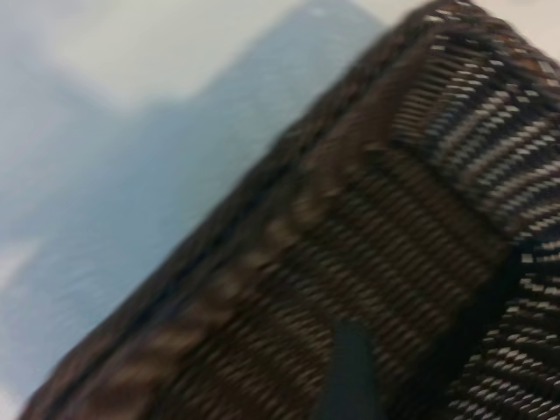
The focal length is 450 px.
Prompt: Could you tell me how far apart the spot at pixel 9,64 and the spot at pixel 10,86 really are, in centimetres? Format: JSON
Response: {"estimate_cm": 1.3}

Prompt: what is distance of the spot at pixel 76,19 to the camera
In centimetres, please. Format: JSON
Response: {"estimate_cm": 26.8}

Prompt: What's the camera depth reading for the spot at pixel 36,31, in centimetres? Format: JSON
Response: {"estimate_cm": 26.3}

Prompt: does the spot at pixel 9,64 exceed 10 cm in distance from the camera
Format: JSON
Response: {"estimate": true}

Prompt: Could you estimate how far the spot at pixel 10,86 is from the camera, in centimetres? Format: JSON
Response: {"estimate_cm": 25.5}

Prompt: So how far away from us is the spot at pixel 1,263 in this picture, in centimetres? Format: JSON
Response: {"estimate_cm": 24.7}

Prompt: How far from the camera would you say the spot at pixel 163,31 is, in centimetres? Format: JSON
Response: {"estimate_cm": 27.5}

